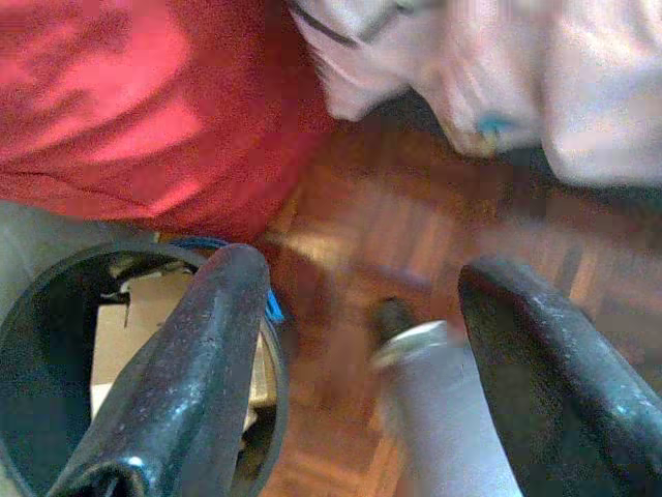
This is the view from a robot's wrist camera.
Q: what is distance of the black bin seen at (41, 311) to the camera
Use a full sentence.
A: Looking through the camera, the black bin seen at (41, 311) is about 43.8 centimeters away.
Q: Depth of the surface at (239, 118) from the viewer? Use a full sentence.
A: The camera is separated from the surface at (239, 118) by 38.8 centimeters.
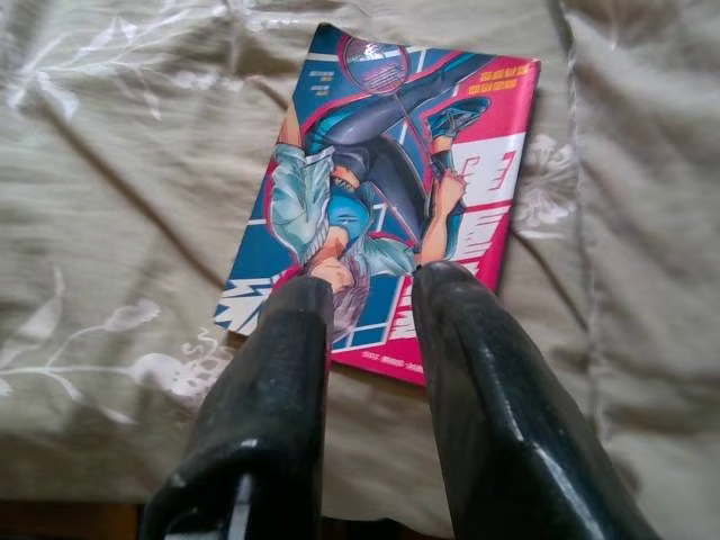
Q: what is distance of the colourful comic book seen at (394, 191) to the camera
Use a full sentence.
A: Looking through the camera, the colourful comic book seen at (394, 191) is about 26.7 centimeters away.
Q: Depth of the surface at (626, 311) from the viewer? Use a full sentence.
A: The camera is separated from the surface at (626, 311) by 20.8 centimeters.
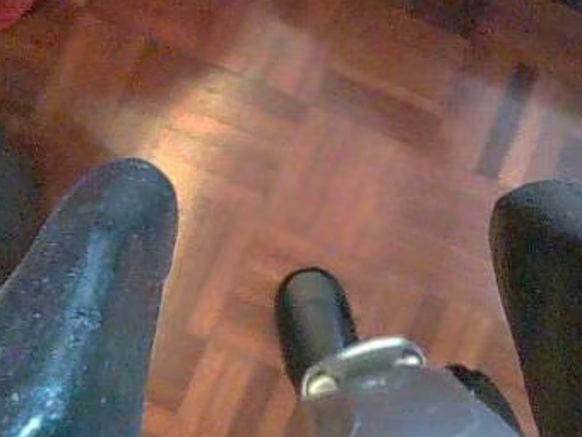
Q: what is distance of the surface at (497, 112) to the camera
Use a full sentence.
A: Looking through the camera, the surface at (497, 112) is about 69.0 centimeters away.
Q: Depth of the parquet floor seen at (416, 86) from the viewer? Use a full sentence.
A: The camera is separated from the parquet floor seen at (416, 86) by 69.0 centimeters.
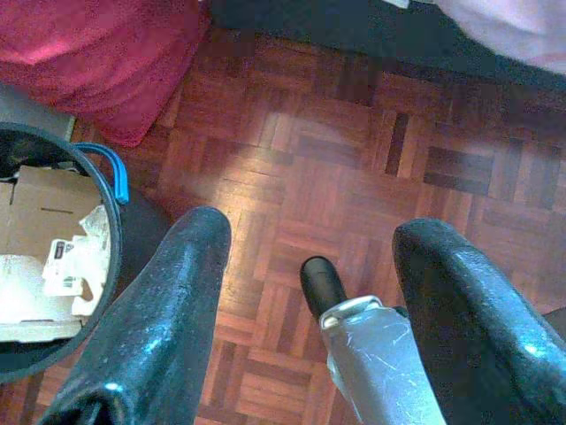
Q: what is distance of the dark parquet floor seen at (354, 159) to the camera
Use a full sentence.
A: Looking through the camera, the dark parquet floor seen at (354, 159) is about 69.0 centimeters away.
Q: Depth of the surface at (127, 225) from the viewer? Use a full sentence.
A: The camera is separated from the surface at (127, 225) by 45.7 centimeters.
